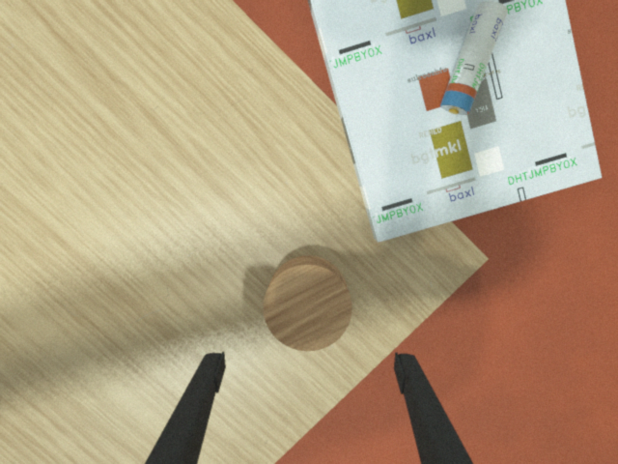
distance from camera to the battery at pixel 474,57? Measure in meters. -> Looks like 0.191 m.
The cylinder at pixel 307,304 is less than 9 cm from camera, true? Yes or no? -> no
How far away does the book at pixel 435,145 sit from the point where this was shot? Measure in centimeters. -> Roughly 21.0 cm.
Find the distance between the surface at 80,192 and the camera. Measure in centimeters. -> That's 22.9 cm.
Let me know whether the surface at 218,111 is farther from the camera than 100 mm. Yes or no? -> yes
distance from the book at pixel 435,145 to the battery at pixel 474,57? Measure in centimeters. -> Roughly 4.4 cm in a straight line.
